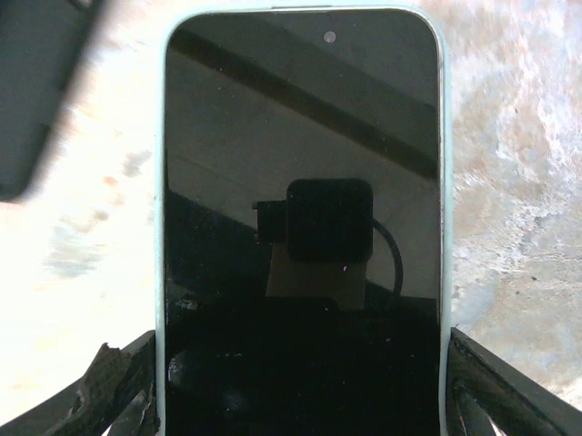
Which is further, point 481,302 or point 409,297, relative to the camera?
point 481,302

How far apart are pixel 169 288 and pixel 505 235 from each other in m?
0.123

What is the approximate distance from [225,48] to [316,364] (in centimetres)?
8.0

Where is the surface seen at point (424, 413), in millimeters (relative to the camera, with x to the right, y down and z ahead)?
(30, 46, 83)

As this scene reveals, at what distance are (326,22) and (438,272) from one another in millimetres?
67

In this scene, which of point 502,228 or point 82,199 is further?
point 82,199

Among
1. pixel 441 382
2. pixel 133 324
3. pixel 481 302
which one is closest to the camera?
pixel 441 382

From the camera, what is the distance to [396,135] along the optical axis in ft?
0.281

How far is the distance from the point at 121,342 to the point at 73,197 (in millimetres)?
74

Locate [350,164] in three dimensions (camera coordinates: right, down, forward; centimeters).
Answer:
(1.3, -1.3, 8.6)

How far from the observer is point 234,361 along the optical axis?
84 mm

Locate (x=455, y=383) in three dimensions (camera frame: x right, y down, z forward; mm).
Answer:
(38, 39, 83)

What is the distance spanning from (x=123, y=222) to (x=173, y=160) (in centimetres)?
9.4

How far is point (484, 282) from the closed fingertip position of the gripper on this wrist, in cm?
8.3

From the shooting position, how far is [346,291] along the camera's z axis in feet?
0.276

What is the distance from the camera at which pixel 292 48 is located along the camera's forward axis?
0.288ft

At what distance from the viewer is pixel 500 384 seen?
0.065m

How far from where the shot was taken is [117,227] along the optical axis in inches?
6.54

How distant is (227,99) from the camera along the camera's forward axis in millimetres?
88

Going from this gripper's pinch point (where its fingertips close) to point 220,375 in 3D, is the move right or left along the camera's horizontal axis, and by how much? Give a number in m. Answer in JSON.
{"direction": "left", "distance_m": 0.020}

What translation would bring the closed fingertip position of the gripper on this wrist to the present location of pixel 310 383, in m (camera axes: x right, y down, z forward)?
(0.002, 0.004, -0.012)

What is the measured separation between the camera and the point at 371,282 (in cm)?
8.4

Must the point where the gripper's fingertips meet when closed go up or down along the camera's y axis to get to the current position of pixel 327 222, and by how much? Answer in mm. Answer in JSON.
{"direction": "up", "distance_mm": 34}

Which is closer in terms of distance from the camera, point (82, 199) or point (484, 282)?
point (484, 282)

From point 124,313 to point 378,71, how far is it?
0.146m

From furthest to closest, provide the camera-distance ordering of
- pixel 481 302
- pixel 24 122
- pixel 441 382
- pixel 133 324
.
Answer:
pixel 24 122, pixel 133 324, pixel 481 302, pixel 441 382

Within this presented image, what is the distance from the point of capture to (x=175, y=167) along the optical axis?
0.088m
